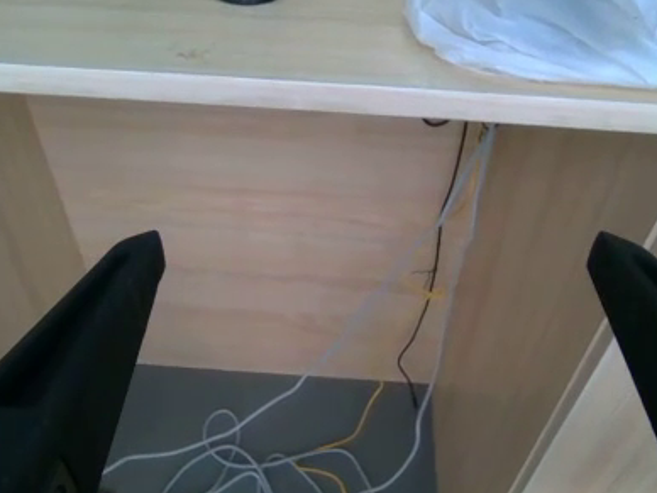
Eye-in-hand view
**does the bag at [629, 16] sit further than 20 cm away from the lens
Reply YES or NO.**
YES

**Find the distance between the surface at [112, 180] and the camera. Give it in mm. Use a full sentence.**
From the viewpoint of this photo, the surface at [112, 180] is 974 mm away.

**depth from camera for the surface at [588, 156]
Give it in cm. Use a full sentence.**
The surface at [588, 156] appears at a camera distance of 51.7 cm.

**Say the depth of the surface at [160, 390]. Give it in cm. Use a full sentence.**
In camera coordinates, the surface at [160, 390] has a depth of 125.1 cm.

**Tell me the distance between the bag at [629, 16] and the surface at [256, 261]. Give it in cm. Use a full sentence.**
The segment joining the bag at [629, 16] and the surface at [256, 261] has a length of 84.2 cm.

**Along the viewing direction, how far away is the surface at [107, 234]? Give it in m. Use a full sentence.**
The camera is separated from the surface at [107, 234] by 1.056 m.

